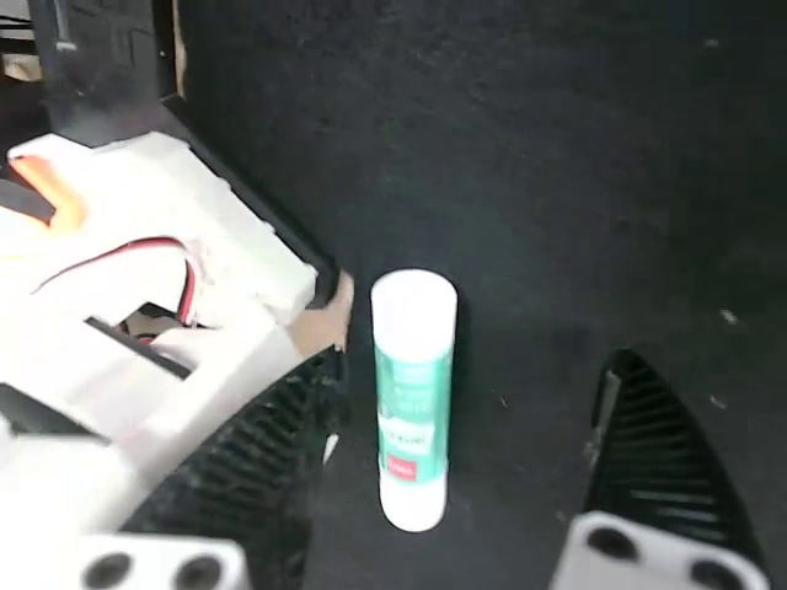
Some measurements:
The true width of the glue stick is 0.020 m.
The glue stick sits 0.142 m from the camera.
